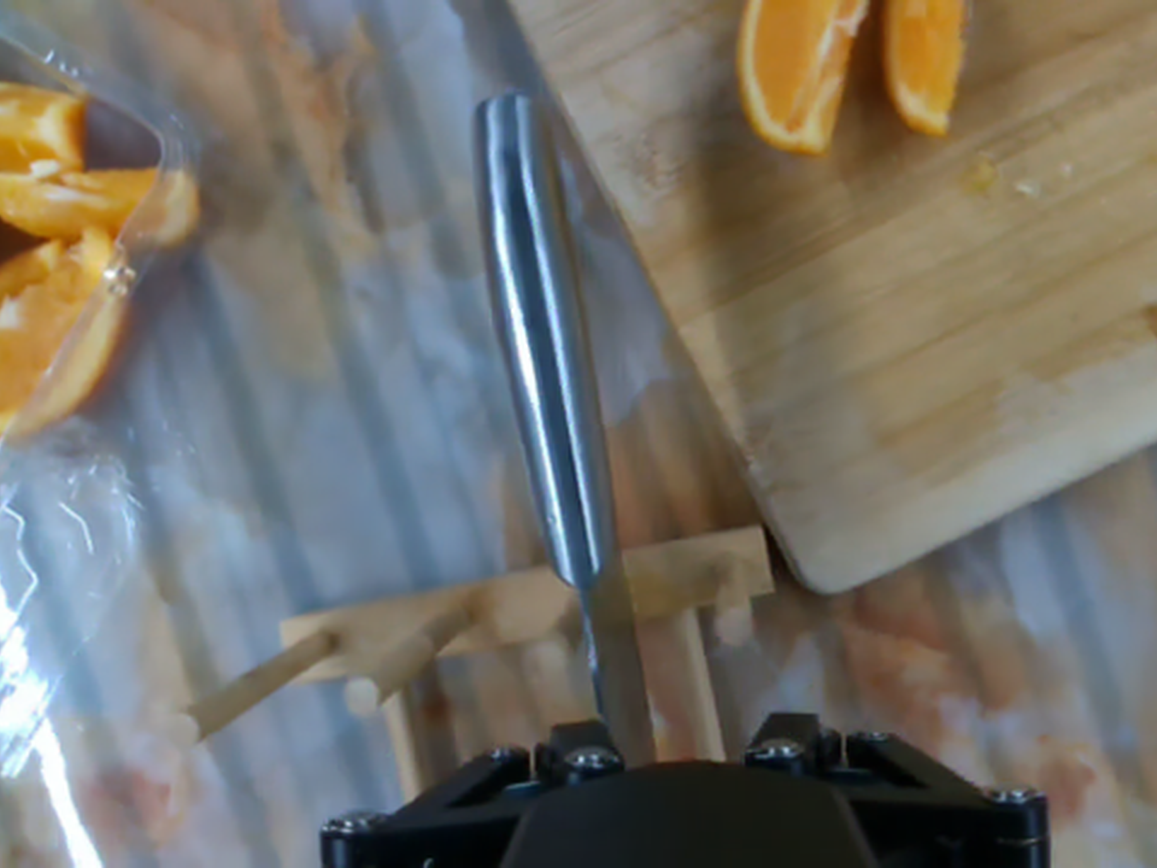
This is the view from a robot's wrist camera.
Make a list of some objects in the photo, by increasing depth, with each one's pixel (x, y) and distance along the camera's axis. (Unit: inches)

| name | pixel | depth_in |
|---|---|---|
| orange slice | [791, 54] | 12.2 |
| wooden rack | [379, 647] | 13.8 |

